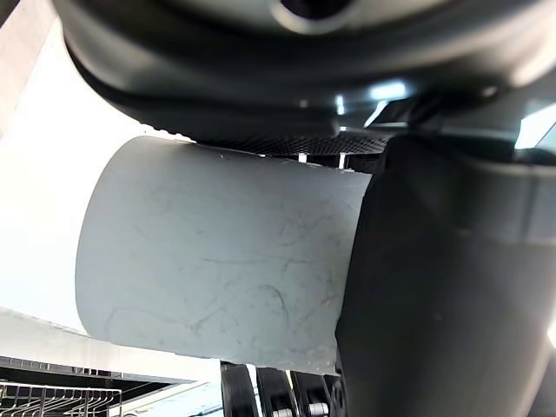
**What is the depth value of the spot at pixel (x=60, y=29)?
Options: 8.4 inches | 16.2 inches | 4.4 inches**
8.4 inches

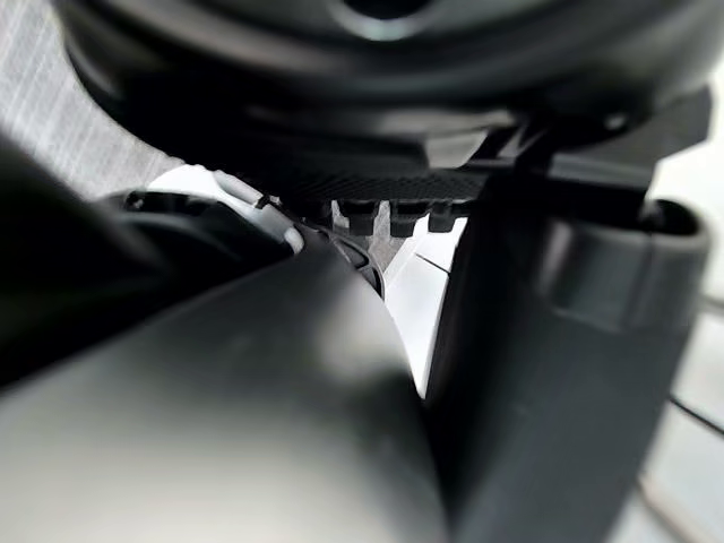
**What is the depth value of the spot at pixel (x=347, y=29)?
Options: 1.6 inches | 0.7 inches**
1.6 inches

